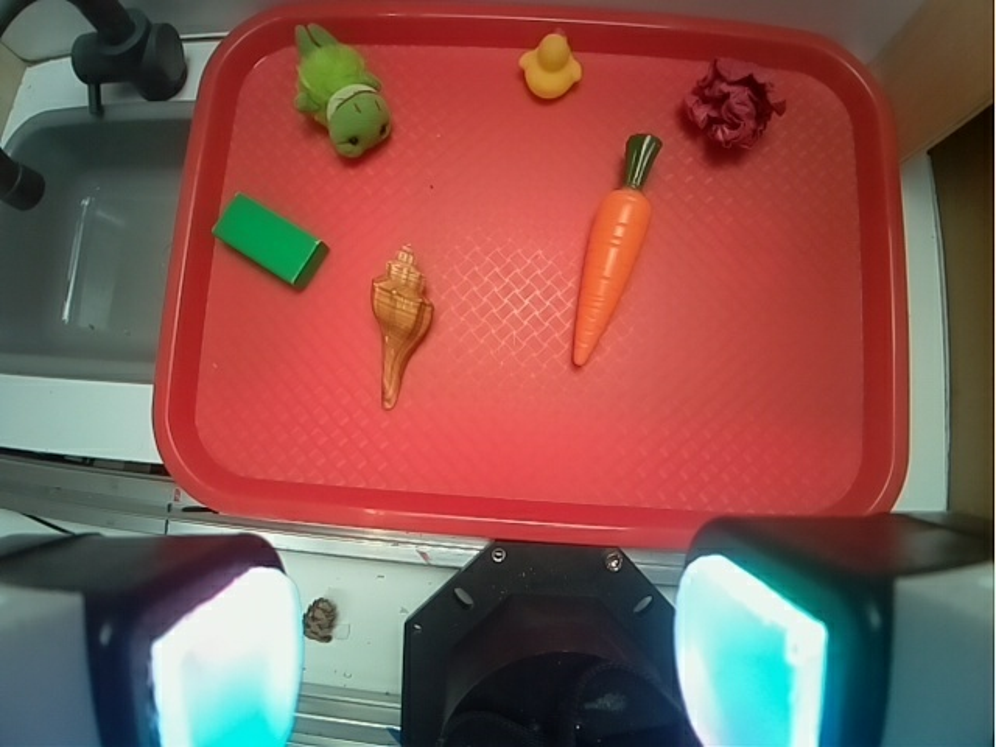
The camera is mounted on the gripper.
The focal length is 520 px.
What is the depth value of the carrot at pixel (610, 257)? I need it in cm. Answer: 27.6
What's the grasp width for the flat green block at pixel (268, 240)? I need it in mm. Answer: 31
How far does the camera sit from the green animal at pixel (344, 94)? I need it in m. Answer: 0.272
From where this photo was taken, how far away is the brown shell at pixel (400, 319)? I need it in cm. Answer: 27.3
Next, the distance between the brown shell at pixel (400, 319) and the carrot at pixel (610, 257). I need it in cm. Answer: 11.8
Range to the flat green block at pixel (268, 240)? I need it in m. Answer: 0.286
